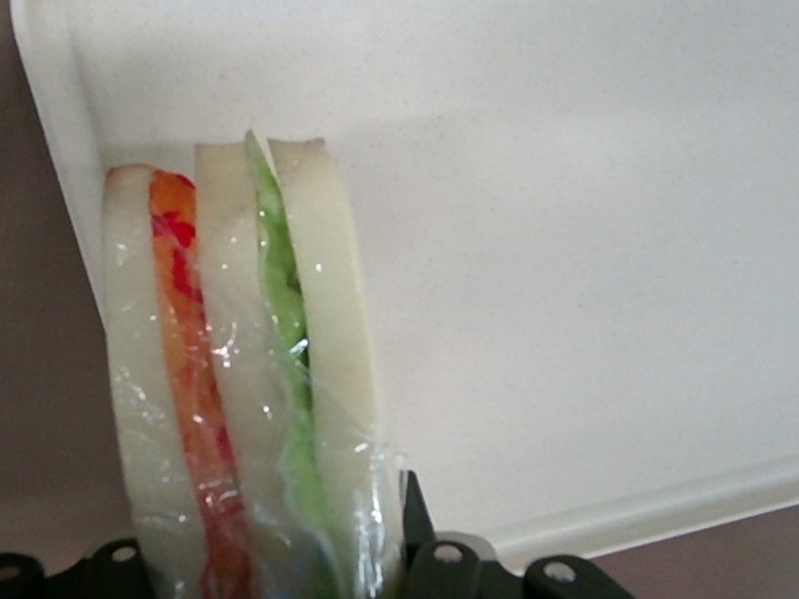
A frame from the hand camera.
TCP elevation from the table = 6.5 cm
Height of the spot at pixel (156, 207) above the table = 5.6 cm
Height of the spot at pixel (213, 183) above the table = 5.3 cm
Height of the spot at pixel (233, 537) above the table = 10.2 cm
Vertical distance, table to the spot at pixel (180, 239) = 6.3 cm
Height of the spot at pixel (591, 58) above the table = 0.0 cm
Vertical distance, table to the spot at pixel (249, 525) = 10.2 cm
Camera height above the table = 19.2 cm
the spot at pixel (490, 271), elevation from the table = 0.0 cm
